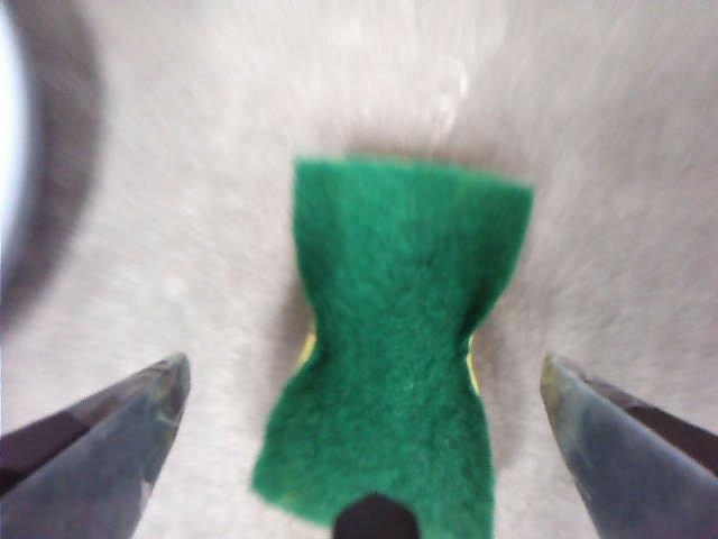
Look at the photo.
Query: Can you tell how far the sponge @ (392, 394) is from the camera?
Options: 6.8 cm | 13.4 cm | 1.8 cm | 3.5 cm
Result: 13.4 cm
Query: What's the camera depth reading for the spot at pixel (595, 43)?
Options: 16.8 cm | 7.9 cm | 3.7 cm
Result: 16.8 cm
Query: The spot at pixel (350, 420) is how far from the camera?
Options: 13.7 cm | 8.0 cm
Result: 13.7 cm
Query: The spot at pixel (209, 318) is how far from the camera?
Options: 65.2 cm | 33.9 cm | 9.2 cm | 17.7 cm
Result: 17.7 cm
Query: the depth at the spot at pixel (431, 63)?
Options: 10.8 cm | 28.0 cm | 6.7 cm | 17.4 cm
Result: 17.4 cm
